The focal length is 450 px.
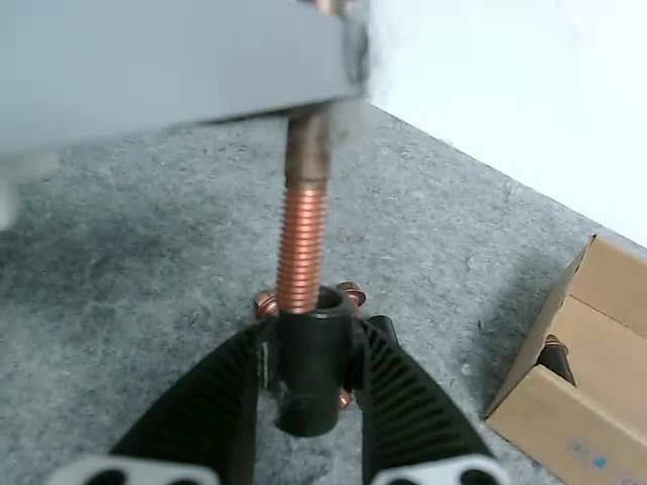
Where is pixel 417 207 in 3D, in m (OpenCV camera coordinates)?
(0.066, -0.029, 0.370)

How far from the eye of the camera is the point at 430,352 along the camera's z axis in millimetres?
260

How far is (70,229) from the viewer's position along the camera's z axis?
0.266 meters

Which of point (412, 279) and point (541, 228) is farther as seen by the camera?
point (541, 228)

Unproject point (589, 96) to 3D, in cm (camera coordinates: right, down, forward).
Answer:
(21.4, -12.4, 38.6)

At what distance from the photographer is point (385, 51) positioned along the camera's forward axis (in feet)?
1.548

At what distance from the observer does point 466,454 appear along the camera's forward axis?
0.079 meters

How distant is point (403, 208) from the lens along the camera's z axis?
1.195ft

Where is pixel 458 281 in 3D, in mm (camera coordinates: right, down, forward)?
(84, 26, 313)

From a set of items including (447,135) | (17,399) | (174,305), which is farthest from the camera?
(447,135)

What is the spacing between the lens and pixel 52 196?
0.924 ft

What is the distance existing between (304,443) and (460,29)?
382 millimetres

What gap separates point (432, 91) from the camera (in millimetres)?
462

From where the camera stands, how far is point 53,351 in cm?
20.8

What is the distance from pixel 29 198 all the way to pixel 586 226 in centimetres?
43.2

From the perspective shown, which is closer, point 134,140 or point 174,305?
point 174,305

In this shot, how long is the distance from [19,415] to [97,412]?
29 mm

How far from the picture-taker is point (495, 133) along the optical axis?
0.443 meters

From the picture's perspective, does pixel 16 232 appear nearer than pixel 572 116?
Yes

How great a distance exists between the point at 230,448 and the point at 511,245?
325mm

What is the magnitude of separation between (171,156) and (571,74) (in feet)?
1.098

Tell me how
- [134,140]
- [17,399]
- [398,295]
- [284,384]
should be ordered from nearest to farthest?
[284,384], [17,399], [398,295], [134,140]

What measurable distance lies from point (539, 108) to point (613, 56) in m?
0.068
